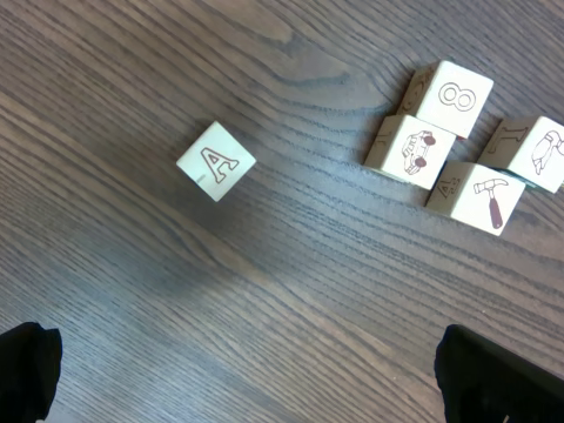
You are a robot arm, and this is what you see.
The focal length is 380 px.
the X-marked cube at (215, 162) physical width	29mm
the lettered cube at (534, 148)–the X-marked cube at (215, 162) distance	163mm
